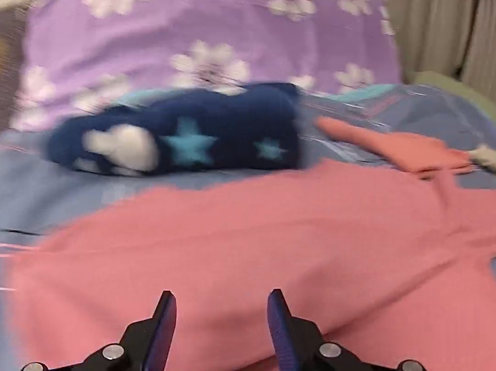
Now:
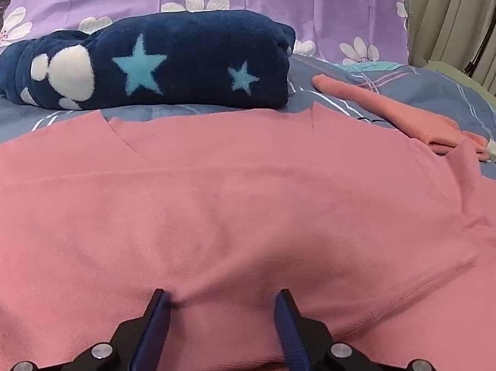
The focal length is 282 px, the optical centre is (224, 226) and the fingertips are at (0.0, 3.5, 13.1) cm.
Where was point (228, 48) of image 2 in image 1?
[255, 126]
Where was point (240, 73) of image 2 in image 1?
[263, 144]
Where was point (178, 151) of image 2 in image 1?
[235, 215]
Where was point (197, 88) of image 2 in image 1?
[233, 158]
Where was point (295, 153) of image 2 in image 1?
[316, 207]
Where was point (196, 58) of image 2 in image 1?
[232, 136]
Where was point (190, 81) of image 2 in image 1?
[227, 153]
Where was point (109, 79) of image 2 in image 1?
[162, 153]
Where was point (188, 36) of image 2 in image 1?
[224, 118]
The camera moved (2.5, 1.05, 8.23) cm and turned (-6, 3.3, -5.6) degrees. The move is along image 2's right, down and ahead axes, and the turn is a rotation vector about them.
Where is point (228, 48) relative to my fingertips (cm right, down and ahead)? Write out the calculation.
In image 1: (255, 126)
Lens distortion: too large to triangulate
Depth by eye ≈ 19.5 cm
Right of the camera ≈ 0.4 cm
Down from the camera ≈ -14.5 cm
Offset = (right, down, depth) − fingertips = (0.4, -14.5, 19.5) − (0.0, 3.5, 13.1) = (0.4, -18.0, 6.4) cm
Between the fingers? no
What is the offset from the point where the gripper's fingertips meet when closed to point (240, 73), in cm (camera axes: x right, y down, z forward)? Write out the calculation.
In image 1: (263, 144)
Lens distortion: too large to triangulate
Depth by eye ≈ 20.4 cm
Right of the camera ≈ 1.3 cm
Down from the camera ≈ -12.4 cm
Offset = (right, down, depth) − fingertips = (1.3, -12.4, 20.4) − (0.0, 3.5, 13.1) = (1.3, -15.9, 7.3) cm
Between the fingers? no
